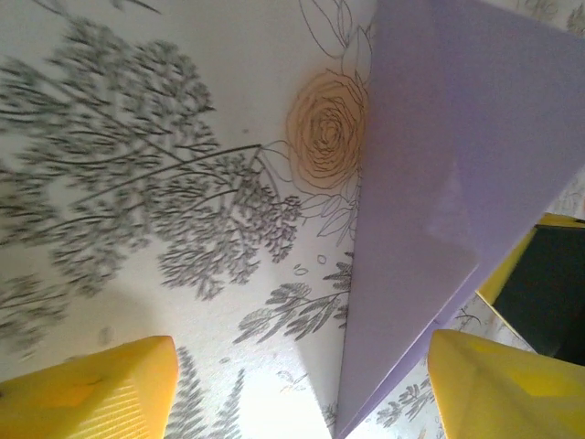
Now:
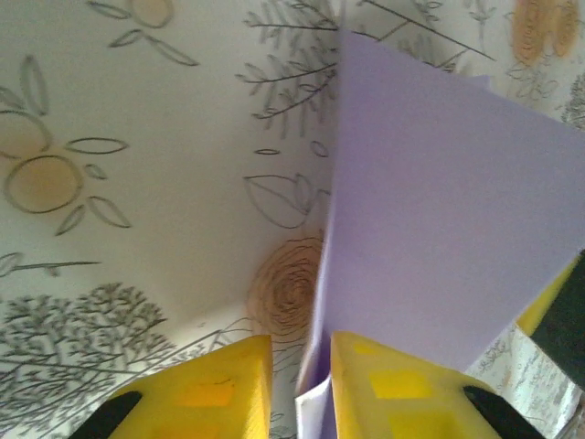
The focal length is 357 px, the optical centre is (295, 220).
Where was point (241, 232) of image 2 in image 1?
[289, 40]
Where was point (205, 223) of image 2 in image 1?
[258, 14]
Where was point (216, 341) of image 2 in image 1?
[256, 156]
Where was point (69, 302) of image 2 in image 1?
[126, 46]
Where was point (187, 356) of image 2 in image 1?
[230, 162]
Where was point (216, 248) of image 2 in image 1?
[265, 47]
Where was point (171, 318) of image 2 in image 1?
[218, 111]
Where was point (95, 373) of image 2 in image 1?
[144, 144]
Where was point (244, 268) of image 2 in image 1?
[288, 83]
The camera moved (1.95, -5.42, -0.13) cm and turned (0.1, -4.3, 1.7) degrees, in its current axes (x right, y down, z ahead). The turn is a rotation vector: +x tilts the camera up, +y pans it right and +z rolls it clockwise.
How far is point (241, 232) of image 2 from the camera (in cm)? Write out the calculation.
Same point in image 1: (289, 40)
Lens distortion: small
With the camera's turn undone = (289, 40) rotated by (-0.1, 4.3, -1.7) degrees = (310, 40)
Disparity in y = 40 - 232 = -192 px
Pixels from centre = 40 - 220 = -180 px
Depth = (focal length * move down - pixels from centre * move ahead) / disparity = (357 * (-5.42) - (-180) * (-0.13)) / (-192) = (-1934.94 - 23.4) / (-192) = -1958.34 / (-192) = 10.2 cm
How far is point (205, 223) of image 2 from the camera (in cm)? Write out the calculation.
Same point in image 1: (258, 14)
Lens distortion: small
With the camera's turn undone = (258, 14) rotated by (-0.1, 4.3, -1.7) degrees = (279, 17)
Disparity in y = 17 - 223 = -206 px
Pixels from centre = 17 - 220 = -203 px
Depth = (focal length * move down - pixels from centre * move ahead) / disparity = (357 * (-5.42) - (-203) * (-0.13)) / (-206) = (-1934.94 - 26.39) / (-206) = -1961.33 / (-206) = 9.5 cm
